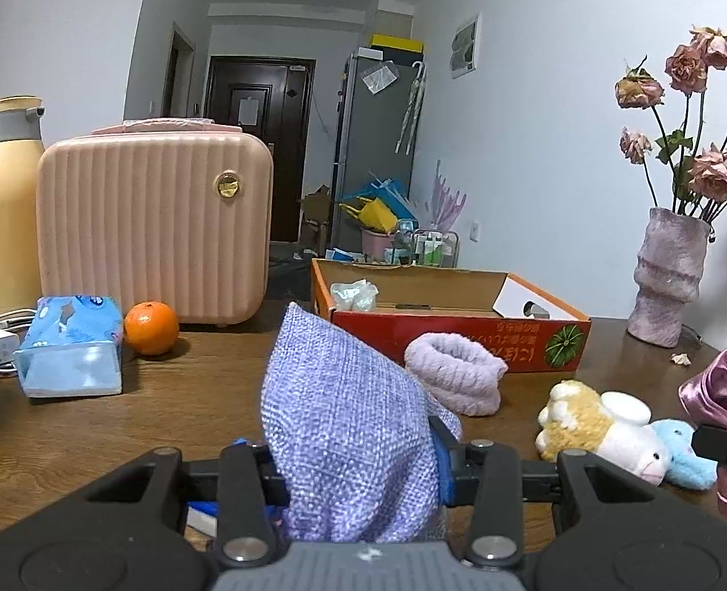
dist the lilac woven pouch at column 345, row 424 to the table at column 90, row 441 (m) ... 0.277
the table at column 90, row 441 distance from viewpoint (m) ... 0.270
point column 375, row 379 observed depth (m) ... 0.132
